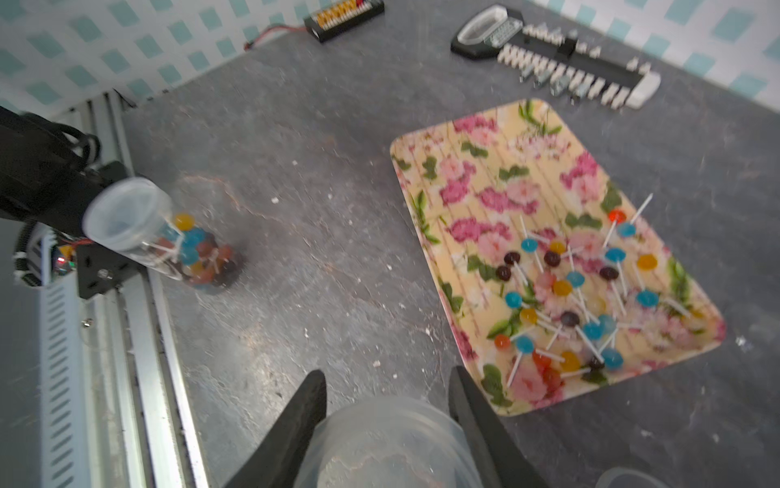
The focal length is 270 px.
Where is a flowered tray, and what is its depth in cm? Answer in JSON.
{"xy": [499, 170], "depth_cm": 32.6}
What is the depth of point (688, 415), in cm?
21.1
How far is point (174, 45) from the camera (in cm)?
52.0
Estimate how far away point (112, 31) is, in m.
0.463
